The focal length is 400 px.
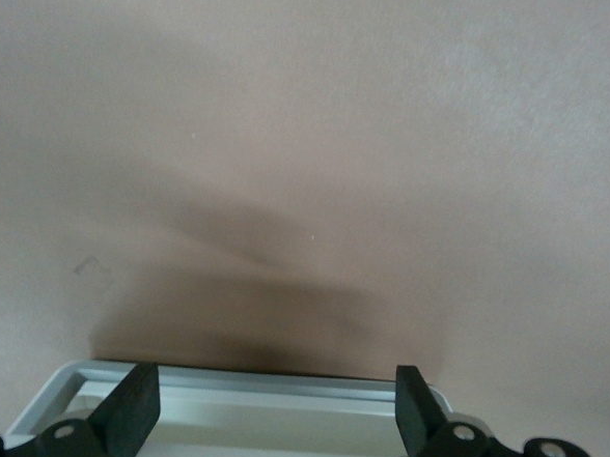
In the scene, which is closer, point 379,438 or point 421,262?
point 421,262

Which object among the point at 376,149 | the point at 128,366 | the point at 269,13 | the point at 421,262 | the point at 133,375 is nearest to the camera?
the point at 133,375

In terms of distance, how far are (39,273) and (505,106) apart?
1.049 ft

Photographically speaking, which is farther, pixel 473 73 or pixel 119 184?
pixel 119 184

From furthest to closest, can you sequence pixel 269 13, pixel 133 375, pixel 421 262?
pixel 421 262, pixel 269 13, pixel 133 375

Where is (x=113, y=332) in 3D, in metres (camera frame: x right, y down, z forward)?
(-0.141, 0.077, 0.293)

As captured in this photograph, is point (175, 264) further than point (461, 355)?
No

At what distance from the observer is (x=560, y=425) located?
1.068ft

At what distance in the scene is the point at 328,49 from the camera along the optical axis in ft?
0.73

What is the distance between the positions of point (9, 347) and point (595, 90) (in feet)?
1.41

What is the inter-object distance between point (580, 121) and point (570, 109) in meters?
0.01

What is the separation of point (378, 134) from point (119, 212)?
171 millimetres

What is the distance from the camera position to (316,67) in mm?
226

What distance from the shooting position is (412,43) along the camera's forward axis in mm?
222

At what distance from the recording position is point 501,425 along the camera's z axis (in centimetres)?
32.6

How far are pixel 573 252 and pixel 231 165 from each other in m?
0.23

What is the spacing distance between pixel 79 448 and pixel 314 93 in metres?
0.20

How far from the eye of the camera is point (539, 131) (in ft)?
0.78

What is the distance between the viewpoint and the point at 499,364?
302 mm

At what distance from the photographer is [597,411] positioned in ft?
1.05

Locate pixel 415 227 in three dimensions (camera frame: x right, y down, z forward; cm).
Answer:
(7.2, -0.1, 26.1)

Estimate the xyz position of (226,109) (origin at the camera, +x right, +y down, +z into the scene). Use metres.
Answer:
(-0.046, -0.069, 0.235)

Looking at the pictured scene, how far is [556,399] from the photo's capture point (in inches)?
12.41
